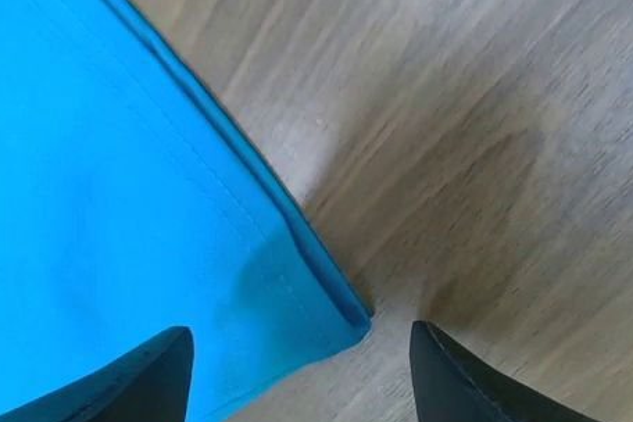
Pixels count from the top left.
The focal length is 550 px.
**Question:** What is the current distance between the fingertips and the teal cloth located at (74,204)?
**Answer:** 8.4 centimetres away.

